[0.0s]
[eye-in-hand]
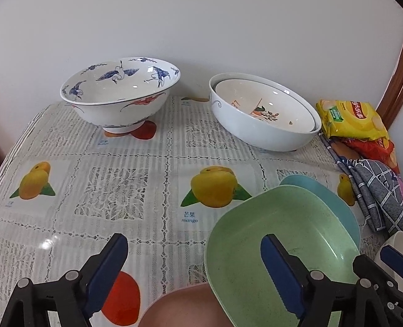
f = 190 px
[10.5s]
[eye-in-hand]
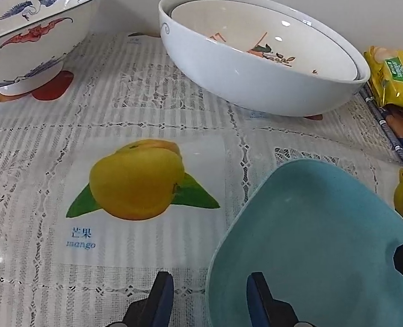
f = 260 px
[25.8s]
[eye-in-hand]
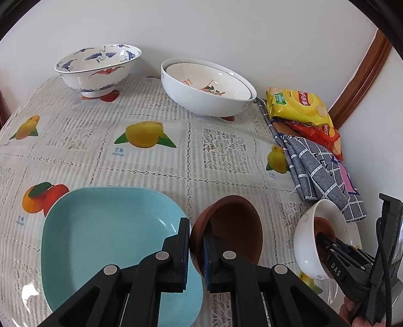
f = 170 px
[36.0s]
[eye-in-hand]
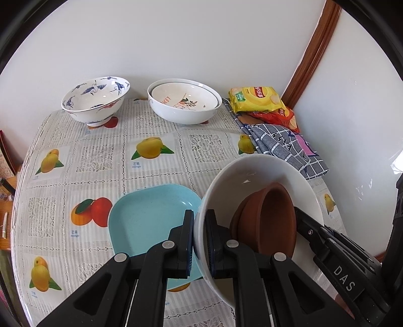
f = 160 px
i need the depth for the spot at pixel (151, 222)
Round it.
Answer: The spot at pixel (151, 222) sits about 22 centimeters away.
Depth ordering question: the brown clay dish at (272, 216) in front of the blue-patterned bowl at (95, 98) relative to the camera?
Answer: Yes.
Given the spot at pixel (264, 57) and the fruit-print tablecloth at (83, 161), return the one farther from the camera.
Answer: The spot at pixel (264, 57) is deeper.
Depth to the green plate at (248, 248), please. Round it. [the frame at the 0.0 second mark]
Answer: It's about 14 centimeters away.
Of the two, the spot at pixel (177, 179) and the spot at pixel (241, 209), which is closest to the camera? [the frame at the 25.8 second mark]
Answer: The spot at pixel (241, 209) is closest.
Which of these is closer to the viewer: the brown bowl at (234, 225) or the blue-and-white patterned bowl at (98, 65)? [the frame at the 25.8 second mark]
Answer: That would be the brown bowl.
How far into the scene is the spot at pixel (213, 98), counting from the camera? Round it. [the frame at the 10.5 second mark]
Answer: The camera is 23 centimeters from the spot at pixel (213, 98).
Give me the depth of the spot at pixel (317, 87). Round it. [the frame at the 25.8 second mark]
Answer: I'd say 44 centimeters.
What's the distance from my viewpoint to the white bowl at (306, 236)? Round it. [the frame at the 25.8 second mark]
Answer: About 16 centimeters from the camera.
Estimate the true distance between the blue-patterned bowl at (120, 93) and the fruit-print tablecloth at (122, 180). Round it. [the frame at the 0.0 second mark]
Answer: Roughly 18 centimeters in a straight line.
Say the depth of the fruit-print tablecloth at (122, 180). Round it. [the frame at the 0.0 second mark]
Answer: About 22 centimeters from the camera.
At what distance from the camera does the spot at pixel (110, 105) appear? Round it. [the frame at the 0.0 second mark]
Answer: It's about 19 centimeters away.
